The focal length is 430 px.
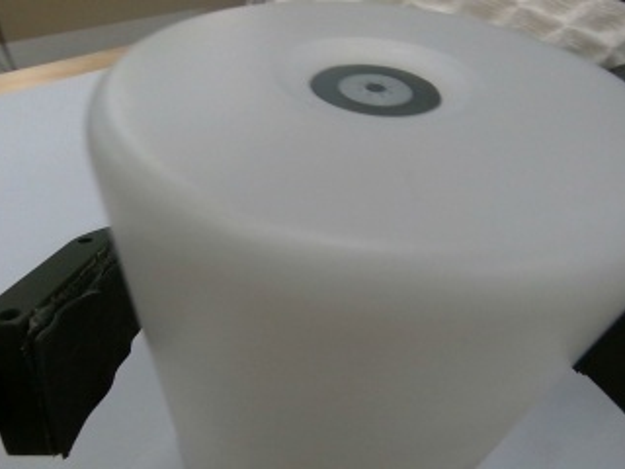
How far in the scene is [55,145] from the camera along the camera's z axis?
0.26 metres

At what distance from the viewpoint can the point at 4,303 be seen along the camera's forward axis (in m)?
0.06

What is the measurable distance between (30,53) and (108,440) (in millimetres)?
1581

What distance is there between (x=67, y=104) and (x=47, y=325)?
0.29 metres

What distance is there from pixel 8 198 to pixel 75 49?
1.47 meters

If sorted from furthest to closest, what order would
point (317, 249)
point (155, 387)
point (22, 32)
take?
point (22, 32), point (155, 387), point (317, 249)

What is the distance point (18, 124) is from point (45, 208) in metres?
0.10

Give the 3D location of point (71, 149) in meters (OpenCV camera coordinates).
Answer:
(-0.150, -0.053, 0.255)

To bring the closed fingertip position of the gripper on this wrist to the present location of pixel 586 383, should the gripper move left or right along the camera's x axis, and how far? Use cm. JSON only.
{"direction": "right", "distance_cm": 9.8}

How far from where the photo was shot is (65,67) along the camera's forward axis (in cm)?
38.4

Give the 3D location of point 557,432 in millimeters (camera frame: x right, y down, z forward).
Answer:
(84, 69, 149)

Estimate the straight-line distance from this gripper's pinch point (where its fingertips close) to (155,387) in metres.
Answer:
0.09

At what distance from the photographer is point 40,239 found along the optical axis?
0.649ft

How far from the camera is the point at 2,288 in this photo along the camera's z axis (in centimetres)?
17.6

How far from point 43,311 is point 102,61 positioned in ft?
1.34

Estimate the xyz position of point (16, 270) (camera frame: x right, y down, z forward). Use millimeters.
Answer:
(-133, 16, 183)

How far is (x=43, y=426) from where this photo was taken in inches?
2.59

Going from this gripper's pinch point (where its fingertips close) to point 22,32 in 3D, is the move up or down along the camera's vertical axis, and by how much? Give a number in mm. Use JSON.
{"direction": "up", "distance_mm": 629}

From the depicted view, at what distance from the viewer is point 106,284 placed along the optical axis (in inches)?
2.88

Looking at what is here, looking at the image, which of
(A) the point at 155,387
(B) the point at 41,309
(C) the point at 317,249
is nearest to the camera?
(C) the point at 317,249

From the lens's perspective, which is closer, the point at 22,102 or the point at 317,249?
the point at 317,249

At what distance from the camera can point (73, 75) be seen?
373 mm

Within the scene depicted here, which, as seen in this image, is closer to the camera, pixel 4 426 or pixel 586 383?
pixel 4 426

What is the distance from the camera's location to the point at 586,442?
0.15 m

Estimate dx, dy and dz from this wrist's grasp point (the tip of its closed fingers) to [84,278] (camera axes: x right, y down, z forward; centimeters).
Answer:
(-4.4, 0.6, -4.0)

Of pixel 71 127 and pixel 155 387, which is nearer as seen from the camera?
pixel 155 387
